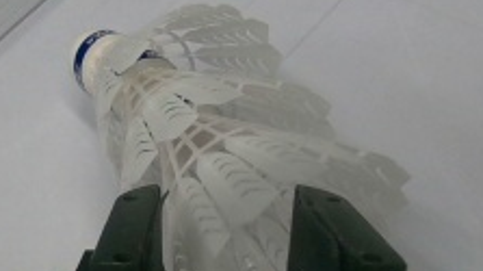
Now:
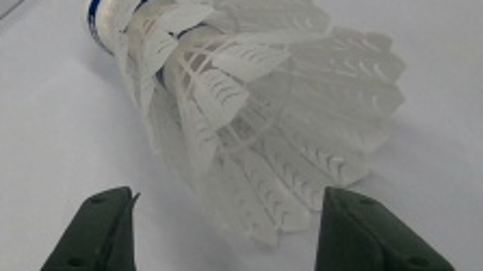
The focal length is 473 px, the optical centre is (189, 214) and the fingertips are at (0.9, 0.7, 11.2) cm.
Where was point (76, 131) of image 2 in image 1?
[62, 187]
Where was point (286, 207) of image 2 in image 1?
out of view
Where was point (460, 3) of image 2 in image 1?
[478, 62]
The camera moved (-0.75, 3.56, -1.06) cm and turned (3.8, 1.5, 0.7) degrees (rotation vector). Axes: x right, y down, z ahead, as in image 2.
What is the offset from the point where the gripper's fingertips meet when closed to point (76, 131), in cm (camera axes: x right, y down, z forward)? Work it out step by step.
Same point in image 1: (62, 187)
Lens distortion: small
Corrected for the turn = (62, 187) rotated by (-3.8, -1.5, -0.7) degrees = (49, 220)
Parallax in y = 220 − 131 = 89 px
Pixels from centre = 220 − 214 = 6 px
Depth = (focal length × move down − pixels from centre × move ahead) / parallax = (473 × 3.56 − 6 × (-1.06)) / 89 = (1683.88 − (-6.36)) / 89 = 1690.24 / 89 = 19.0 cm
Right of the camera = (x − centre x) × depth / focal length = (76 − 189) × 19.0 / 473 = -4.5 cm
Down from the camera = (y − centre y) × depth / focal length = (131 − 214) × 19.0 / 473 = -3.3 cm
Offset = (right, down, depth) − fingertips = (-4.5, -3.3, 19.0) − (0.9, 0.7, 11.2) = (-5.4, -4.0, 7.8) cm
Between the fingers? no
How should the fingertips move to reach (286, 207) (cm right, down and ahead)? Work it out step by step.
Same point in image 1: out of view, so can't triangulate
Depth by eye ≈ 14.7 cm
Right of the camera = (x − centre x) × depth / focal length = (286 − 189) × 14.7 / 473 = 3.0 cm
Down from the camera = (y − centre y) × depth / focal length = (207 − 214) × 14.7 / 473 = -0.2 cm
Offset = (right, down, depth) − fingertips = (3.0, -0.2, 14.7) − (0.9, 0.7, 11.2) = (2.1, -0.9, 3.5) cm
Between the fingers? no
